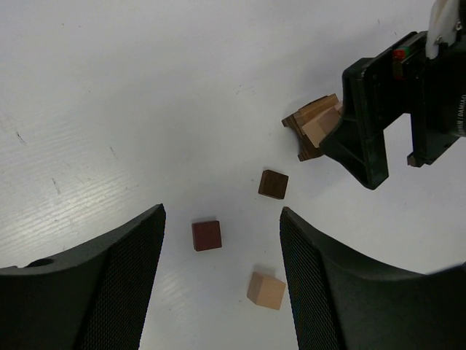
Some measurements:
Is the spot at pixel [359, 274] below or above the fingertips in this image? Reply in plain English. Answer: The spot at pixel [359, 274] appears below the fingertips in the image.
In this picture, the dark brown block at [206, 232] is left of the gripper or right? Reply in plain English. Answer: Left, that's it.
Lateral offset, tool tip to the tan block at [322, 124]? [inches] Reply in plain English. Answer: Around 4.0 inches right.
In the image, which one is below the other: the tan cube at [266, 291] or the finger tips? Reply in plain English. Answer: The tan cube at [266, 291] appears below the finger tips in the image.
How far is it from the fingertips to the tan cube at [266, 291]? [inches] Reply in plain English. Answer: It's 7.8 inches.
